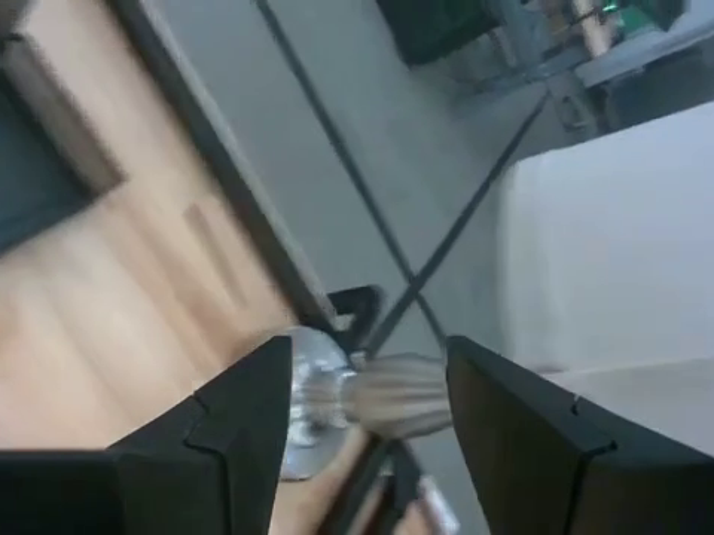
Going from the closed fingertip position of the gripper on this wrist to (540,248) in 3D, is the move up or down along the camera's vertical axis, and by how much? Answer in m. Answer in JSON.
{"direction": "up", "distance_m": 0.026}

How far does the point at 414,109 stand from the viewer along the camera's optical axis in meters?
2.548

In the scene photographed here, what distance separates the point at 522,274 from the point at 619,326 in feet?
0.118

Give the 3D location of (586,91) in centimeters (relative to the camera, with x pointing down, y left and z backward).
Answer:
(-178.6, -231.6, -502.7)

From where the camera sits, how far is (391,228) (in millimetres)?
2130

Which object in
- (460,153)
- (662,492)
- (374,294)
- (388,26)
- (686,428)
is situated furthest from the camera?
(460,153)

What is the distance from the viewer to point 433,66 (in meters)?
2.835

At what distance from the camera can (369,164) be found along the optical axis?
211.3cm

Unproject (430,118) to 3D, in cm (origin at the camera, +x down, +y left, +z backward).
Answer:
(-81.9, -39.7, -267.4)

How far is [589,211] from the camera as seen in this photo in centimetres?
18.2

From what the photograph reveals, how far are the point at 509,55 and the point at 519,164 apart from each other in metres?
3.242

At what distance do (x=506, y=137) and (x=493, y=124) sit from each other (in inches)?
8.30

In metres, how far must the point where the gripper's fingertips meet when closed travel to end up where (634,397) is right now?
0.088

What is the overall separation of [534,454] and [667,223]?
0.128m

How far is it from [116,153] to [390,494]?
0.409 metres

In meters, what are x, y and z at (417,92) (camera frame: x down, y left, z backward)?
(-0.940, -0.318, -2.619)

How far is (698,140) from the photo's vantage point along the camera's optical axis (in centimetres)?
18.7

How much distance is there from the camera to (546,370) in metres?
0.156

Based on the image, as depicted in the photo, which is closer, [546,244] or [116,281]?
[546,244]

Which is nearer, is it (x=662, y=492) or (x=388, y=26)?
(x=662, y=492)

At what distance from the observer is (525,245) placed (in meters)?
0.184

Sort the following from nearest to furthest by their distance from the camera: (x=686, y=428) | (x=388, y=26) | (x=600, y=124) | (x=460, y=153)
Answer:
(x=686, y=428), (x=388, y=26), (x=460, y=153), (x=600, y=124)

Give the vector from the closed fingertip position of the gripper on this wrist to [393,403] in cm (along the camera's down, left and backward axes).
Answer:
(7.4, -2.1, -22.2)

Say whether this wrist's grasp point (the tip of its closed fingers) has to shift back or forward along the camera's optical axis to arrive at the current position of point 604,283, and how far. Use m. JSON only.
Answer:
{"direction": "forward", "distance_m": 0.054}

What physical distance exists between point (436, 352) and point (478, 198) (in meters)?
1.130

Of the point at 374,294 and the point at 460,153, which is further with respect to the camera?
the point at 460,153

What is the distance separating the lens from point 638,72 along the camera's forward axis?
4687 mm
